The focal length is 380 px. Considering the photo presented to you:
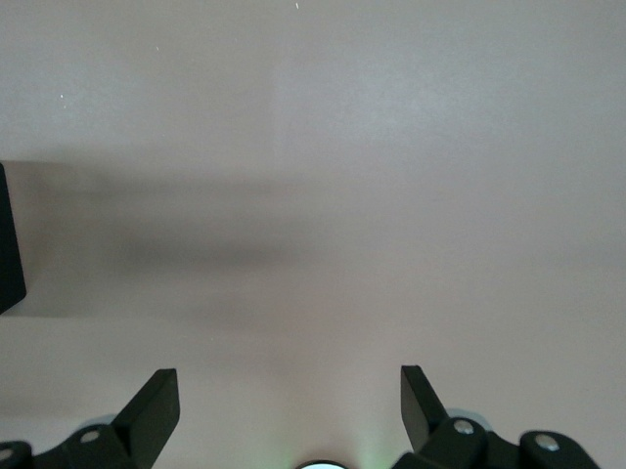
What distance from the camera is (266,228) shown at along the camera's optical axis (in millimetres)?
573

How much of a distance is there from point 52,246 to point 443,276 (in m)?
0.612

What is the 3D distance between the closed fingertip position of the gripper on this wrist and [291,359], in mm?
485

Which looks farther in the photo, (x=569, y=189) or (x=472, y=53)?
(x=569, y=189)

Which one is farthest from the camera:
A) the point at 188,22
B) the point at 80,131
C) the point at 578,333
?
the point at 578,333

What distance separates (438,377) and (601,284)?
0.290 meters

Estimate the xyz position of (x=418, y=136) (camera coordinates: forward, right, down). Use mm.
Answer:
(533, 145, -141)

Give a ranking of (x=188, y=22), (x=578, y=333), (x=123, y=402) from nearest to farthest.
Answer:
(x=188, y=22)
(x=578, y=333)
(x=123, y=402)

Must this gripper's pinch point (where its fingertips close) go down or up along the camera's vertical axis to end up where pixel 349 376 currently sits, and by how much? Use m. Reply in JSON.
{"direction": "down", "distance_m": 0.176}

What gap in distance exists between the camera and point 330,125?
533 millimetres

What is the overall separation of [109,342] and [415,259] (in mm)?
520

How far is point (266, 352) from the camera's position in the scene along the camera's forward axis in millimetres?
625

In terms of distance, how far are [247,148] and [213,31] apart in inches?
6.26

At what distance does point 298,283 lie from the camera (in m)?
0.593

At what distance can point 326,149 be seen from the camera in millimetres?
541

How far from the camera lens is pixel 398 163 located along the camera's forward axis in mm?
544

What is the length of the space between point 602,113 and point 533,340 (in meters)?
0.353

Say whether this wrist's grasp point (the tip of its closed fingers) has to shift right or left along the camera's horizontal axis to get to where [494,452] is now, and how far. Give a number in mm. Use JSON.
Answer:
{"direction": "right", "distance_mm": 58}

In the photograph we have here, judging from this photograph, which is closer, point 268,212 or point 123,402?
point 268,212

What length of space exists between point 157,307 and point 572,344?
67.4 cm

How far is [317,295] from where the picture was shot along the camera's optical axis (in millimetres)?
597

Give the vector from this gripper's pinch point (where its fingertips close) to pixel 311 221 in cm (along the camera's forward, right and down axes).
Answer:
(40.4, 0.5, -8.2)

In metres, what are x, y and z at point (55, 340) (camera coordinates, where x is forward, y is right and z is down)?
(0.630, -0.437, 0.176)

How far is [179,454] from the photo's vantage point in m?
0.682

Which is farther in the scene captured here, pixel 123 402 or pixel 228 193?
pixel 123 402

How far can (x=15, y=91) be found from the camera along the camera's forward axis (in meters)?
0.531

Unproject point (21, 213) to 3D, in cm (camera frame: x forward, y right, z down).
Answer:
(57.5, -45.2, -3.5)
